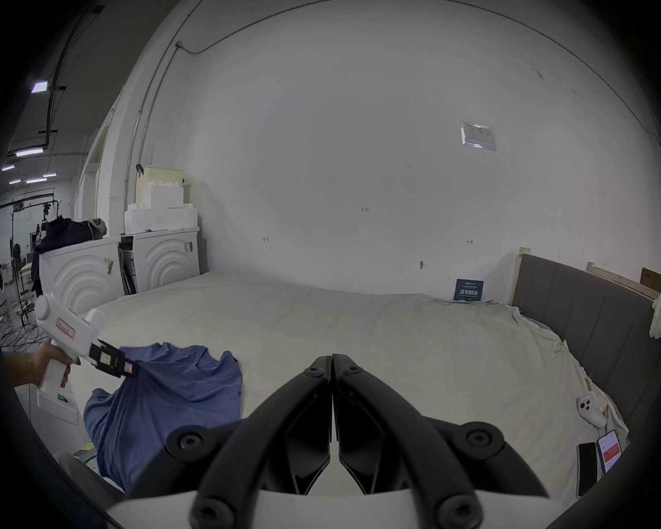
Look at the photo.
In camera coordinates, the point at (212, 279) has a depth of 118.3 centimeters.
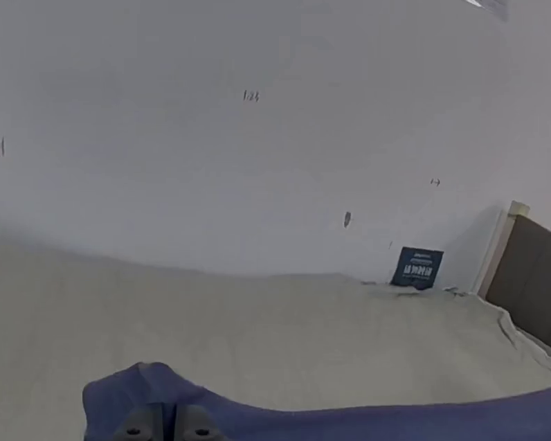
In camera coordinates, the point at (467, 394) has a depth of 74.5 centimeters.
